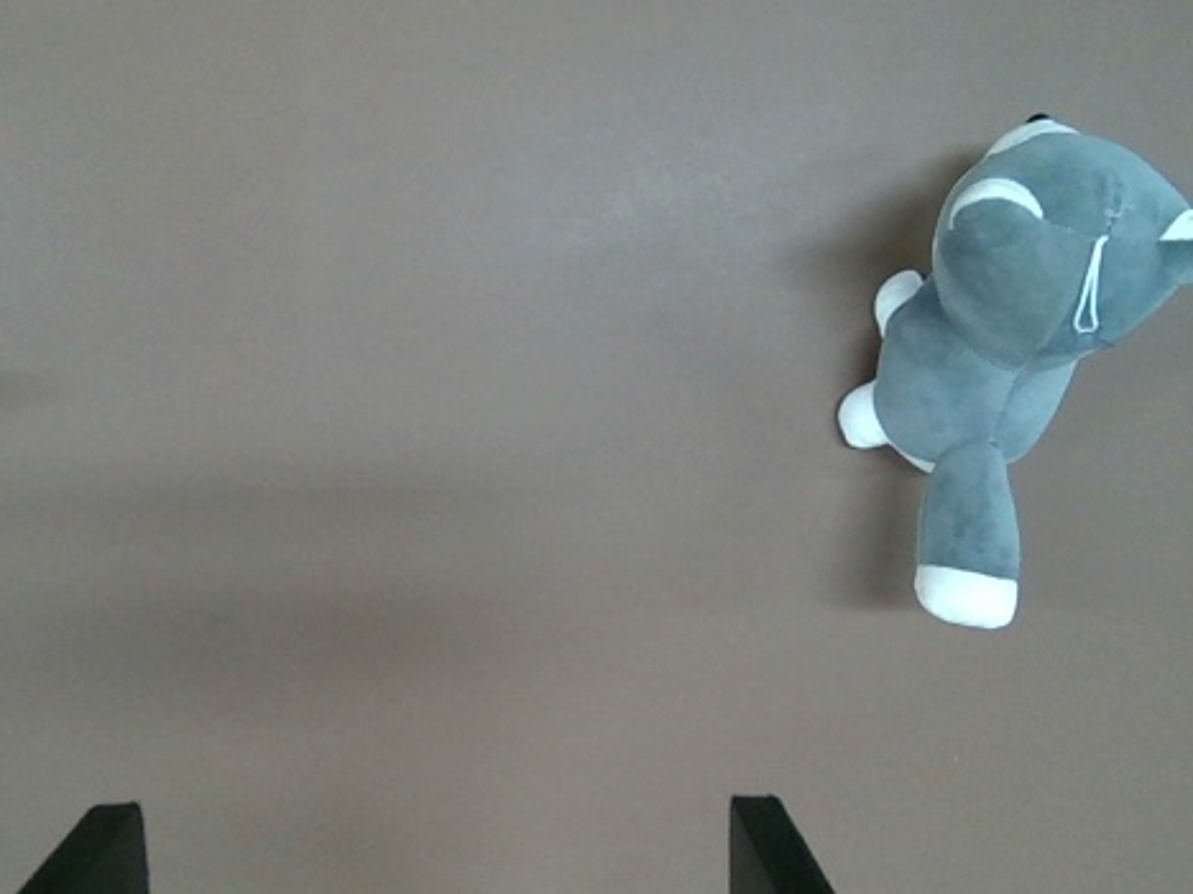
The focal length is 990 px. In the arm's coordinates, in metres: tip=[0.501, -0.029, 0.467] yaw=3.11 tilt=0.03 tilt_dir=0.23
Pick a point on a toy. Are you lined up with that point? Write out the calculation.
Toy: at (1063, 238)
Spot straight below the gripper: (502, 455)
Offset right in the picture ≈ 0.269 m
Offset up in the picture ≈ 0.120 m
Picture right, in the arm's axes = (cos(yaw), sin(yaw)) = (cos(3.11), sin(3.11)) = (-1.000, 0.032)
Picture up, in the arm's axes = (-sin(yaw), cos(yaw)) = (-0.032, -1.000)
Move = offset right * picture right + offset up * picture up = 0.269 * (-1.000, 0.032) + 0.120 * (-0.032, -1.000) = (-0.273, -0.111) m
Target = tip + move = (0.501, -0.029) + (-0.273, -0.111) = (0.228, -0.140) m
Distance to move = sqrt((-0.273)^2 + (-0.111)^2) = 0.295 m
Lined up (within 0.02 m)? 0.295 >= 0.02, so no
